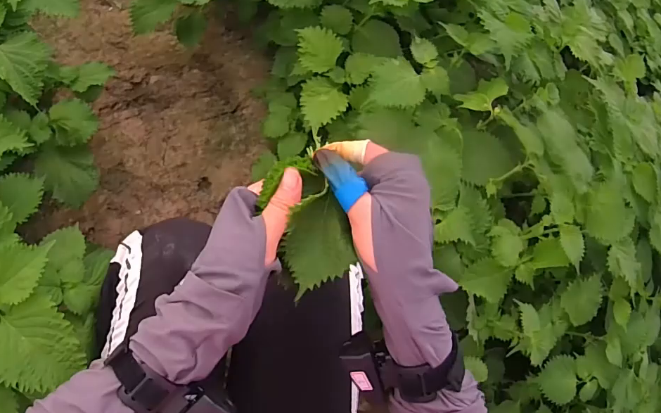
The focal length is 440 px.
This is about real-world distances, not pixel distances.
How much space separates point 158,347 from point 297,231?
0.439ft

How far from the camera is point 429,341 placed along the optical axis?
31.1 centimetres

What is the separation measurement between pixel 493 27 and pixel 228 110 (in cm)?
56.1

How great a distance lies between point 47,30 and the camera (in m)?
0.77

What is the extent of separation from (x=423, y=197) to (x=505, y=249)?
0.23 m

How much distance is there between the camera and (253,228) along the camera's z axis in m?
0.30

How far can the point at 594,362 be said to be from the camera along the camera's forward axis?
52.1cm

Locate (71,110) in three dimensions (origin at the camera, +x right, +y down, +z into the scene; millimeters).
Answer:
(-360, -151, 535)

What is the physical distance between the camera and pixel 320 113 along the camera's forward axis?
23.69 inches

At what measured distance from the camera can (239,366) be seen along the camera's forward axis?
48.2 cm

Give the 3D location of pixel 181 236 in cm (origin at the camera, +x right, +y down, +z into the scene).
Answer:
(-14.6, 2.9, 40.6)

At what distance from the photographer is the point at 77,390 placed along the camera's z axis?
0.835 ft

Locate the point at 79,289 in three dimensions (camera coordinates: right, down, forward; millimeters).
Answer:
(-292, 95, 441)

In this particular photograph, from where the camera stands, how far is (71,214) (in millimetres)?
699

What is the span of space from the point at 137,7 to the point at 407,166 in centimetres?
62.9

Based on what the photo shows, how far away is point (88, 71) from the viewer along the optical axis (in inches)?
23.89
